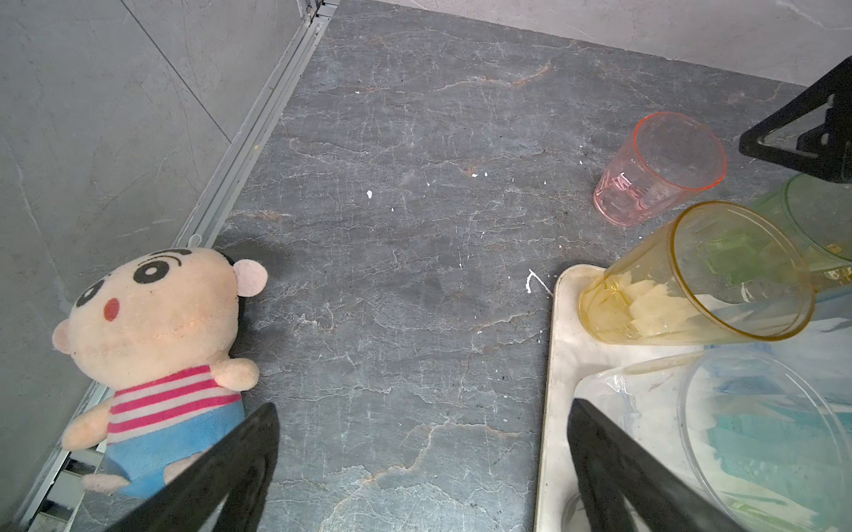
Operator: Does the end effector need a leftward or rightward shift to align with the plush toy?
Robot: Left
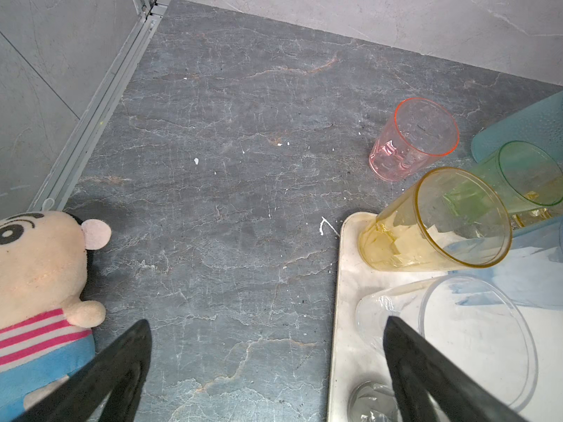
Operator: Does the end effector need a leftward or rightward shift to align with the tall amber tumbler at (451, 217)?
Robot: Right
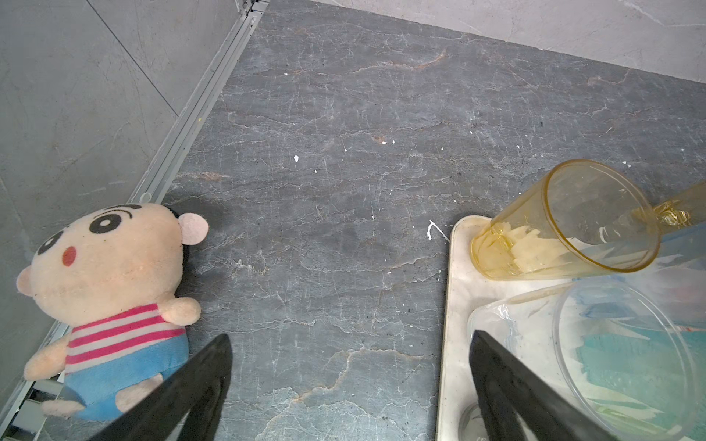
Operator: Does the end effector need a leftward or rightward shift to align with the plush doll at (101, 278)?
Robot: Left
